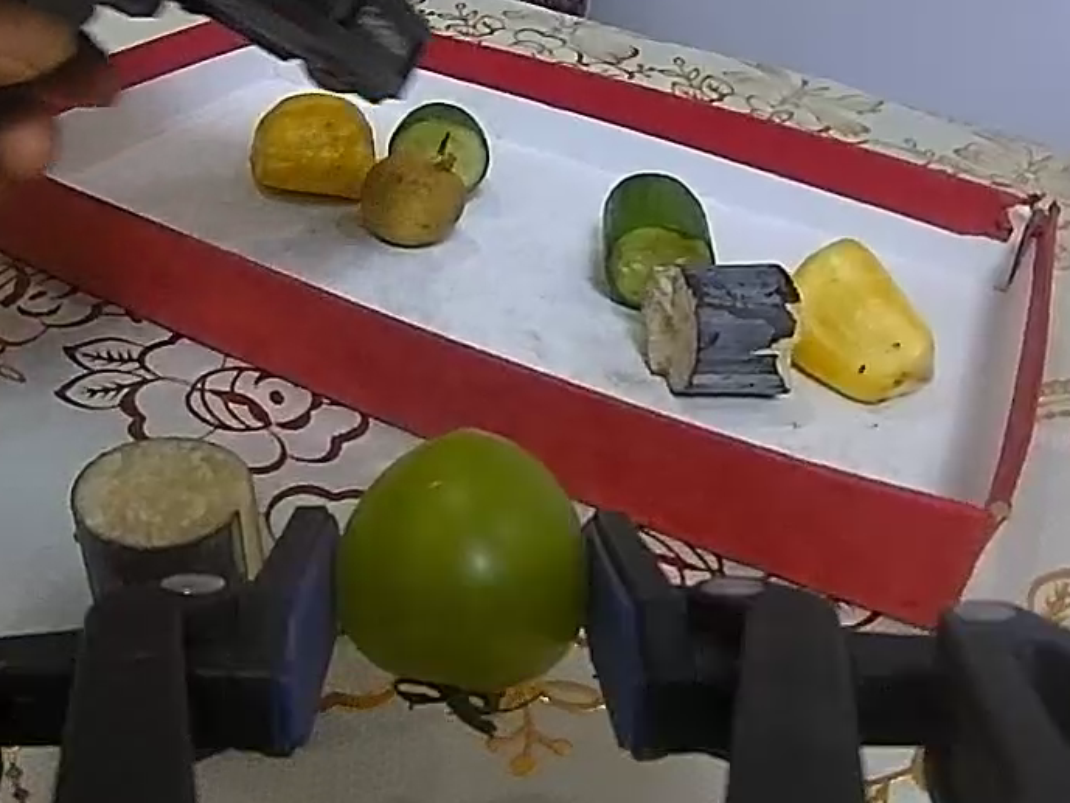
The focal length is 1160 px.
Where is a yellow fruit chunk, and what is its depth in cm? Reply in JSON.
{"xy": [868, 319], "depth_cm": 30.0}
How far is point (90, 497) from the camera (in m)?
0.200
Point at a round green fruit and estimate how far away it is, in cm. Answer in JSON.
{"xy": [465, 575], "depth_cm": 12.3}
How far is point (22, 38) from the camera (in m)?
0.183
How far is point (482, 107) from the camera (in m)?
0.441
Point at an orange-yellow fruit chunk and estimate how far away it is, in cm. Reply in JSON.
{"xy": [312, 148], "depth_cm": 37.1}
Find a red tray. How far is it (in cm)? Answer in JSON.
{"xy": [496, 381], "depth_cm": 25.5}
